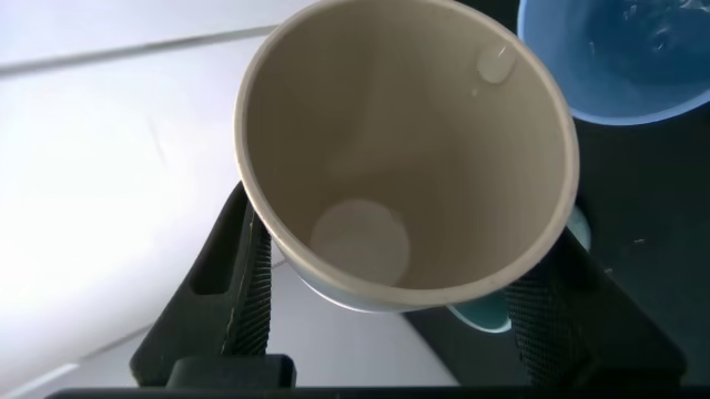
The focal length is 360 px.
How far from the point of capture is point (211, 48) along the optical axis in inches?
12.28

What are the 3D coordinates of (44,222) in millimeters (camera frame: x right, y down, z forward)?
(-298, 24, 349)

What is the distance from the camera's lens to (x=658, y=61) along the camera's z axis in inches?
6.99

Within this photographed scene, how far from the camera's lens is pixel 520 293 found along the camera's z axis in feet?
0.304

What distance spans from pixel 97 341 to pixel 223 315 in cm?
57.5

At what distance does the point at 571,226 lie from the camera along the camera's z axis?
0.252 meters

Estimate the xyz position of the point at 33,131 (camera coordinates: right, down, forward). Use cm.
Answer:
(-25.5, -5.4, 28.8)

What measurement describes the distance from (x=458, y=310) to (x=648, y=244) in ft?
0.421

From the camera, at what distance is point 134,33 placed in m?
0.272

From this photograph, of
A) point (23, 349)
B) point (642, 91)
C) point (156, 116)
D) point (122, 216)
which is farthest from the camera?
point (23, 349)

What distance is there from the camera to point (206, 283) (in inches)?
3.19

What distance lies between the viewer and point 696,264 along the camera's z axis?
8.29 inches

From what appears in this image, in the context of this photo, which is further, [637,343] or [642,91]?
[642,91]

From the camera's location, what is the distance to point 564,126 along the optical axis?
80mm

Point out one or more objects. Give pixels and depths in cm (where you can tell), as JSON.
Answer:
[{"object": "light blue cup", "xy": [622, 55], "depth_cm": 18.1}, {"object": "cream cup", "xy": [405, 165]}]

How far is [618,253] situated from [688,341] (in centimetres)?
6.5

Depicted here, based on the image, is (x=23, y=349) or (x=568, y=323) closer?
(x=568, y=323)

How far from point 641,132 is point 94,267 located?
528 millimetres
